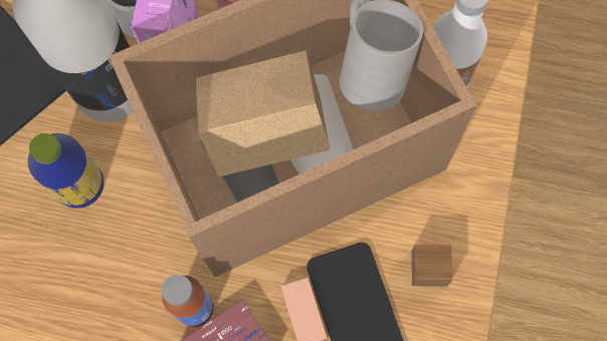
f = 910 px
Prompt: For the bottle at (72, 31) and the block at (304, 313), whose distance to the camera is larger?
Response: block

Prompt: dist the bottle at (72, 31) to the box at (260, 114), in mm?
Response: 199

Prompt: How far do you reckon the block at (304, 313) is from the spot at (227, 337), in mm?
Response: 88

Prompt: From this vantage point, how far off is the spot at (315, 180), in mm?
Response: 851

